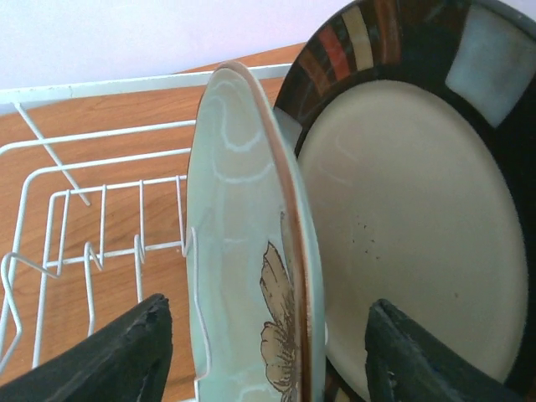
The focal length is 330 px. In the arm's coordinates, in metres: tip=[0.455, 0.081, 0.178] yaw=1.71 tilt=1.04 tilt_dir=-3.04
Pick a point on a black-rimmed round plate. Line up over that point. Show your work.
Black-rimmed round plate: pixel (406, 100)
Where the gripper would land: (262, 365)
Error right in the picture ≈ 0.055 m
Error up in the picture ≈ 0.081 m
Picture right, in the arm's axes = (cos(yaw), sin(yaw)) = (cos(1.71), sin(1.71)) = (-0.139, 0.990)
Picture up, in the arm's axes = (-sin(yaw), cos(yaw)) = (-0.990, -0.139)
Move = error right × picture right + error up × picture up = 0.055 × (-0.139, 0.990) + 0.081 × (-0.990, -0.139) = (-0.088, 0.043) m
Goal = tip + move = (0.455, 0.081) + (-0.088, 0.043) = (0.367, 0.124) m
Distance to move = √((-0.088)² + 0.043²) = 0.098 m
Lined up to begin with (within 0.02 m)? 0.098 ≥ 0.02, so no
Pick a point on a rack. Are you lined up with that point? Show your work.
Rack: pixel (19, 96)
Where the gripper would land: (262, 365)
Error right in the picture ≈ -0.154 m
Error up in the picture ≈ 0.138 m
Picture right, in the arm's axes = (cos(yaw), sin(yaw)) = (cos(1.71), sin(1.71)) = (-0.139, 0.990)
Picture up, in the arm's axes = (-sin(yaw), cos(yaw)) = (-0.990, -0.139)
Move = error right × picture right + error up × picture up = -0.154 × (-0.139, 0.990) + 0.138 × (-0.990, -0.139) = (-0.115, -0.172) m
Goal = tip + move = (0.455, 0.081) + (-0.115, -0.172) = (0.340, -0.091) m
Distance to move = √((-0.115)² + (-0.172)²) = 0.207 m
Lined up (within 0.02 m)? 0.207 ≥ 0.02, so no
